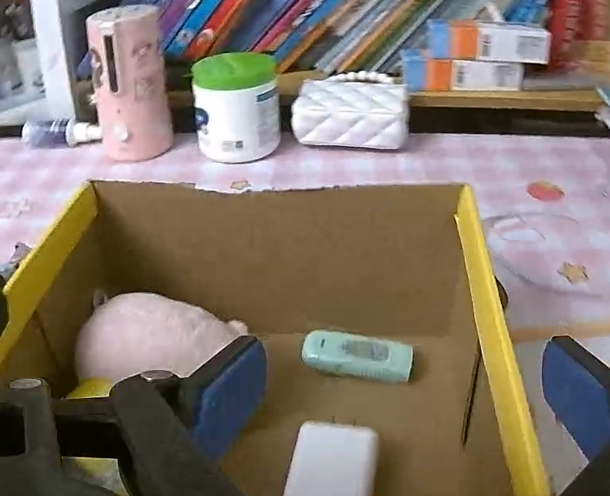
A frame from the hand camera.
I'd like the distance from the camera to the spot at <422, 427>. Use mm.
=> The depth is 331 mm.
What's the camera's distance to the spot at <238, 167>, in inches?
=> I'd estimate 24.3 in.
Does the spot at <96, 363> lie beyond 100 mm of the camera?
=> Yes
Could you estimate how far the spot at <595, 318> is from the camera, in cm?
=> Its depth is about 39.5 cm.
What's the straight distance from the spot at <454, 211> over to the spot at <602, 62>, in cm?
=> Close to 56.4 cm.
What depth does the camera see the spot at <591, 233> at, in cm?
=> The spot at <591, 233> sits about 48.6 cm away.
